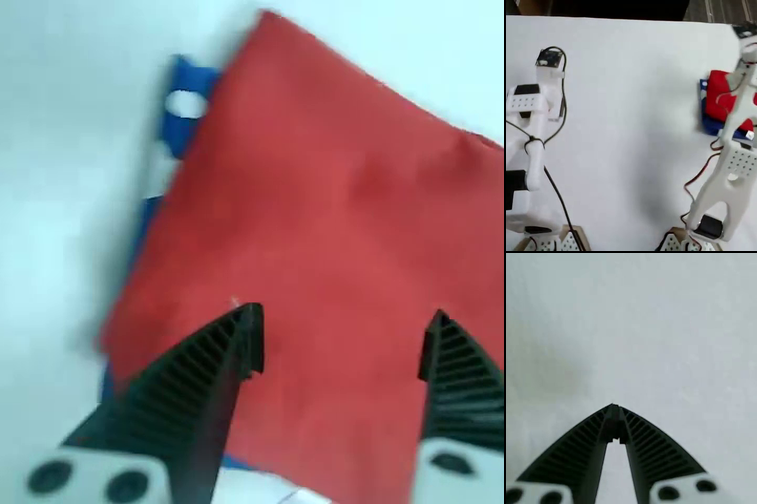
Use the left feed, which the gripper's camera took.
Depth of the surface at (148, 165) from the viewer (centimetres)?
~19.2 centimetres

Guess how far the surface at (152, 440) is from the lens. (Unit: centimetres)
~8.6 centimetres

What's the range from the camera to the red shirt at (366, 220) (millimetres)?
~190 millimetres

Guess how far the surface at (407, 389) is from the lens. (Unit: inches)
~8.1 inches

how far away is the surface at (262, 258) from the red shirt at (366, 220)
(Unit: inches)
~1.8 inches

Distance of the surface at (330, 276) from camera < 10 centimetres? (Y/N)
N

